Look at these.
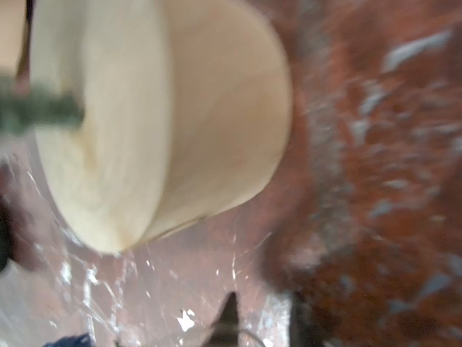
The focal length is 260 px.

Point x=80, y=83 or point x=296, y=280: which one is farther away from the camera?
point x=296, y=280
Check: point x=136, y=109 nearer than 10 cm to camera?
yes
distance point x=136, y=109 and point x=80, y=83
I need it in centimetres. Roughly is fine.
roughly 3 cm
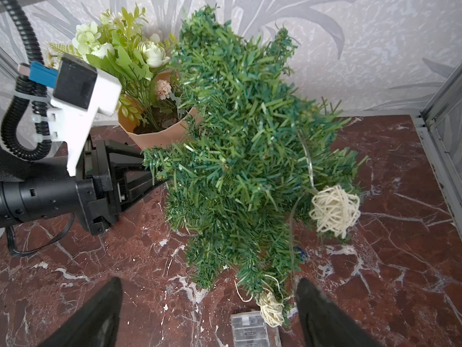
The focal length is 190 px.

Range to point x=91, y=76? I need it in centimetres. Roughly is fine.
roughly 15 cm
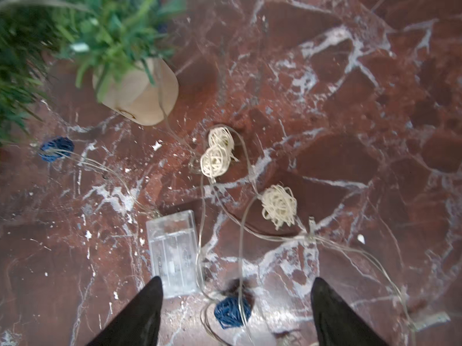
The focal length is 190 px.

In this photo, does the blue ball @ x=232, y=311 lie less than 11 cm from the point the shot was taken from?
no
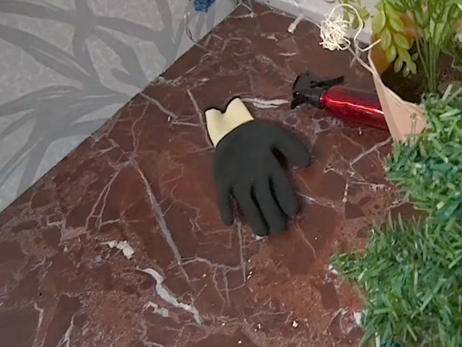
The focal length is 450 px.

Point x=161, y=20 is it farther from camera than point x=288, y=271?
yes
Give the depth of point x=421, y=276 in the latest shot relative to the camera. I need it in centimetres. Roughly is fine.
roughly 25 cm
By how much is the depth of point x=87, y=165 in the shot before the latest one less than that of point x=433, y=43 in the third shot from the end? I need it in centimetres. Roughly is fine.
17 cm
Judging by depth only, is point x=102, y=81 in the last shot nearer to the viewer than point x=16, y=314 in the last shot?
no
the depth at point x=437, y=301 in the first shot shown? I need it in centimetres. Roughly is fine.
roughly 7 cm
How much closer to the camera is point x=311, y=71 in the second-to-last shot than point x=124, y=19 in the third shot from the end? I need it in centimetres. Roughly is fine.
10 cm
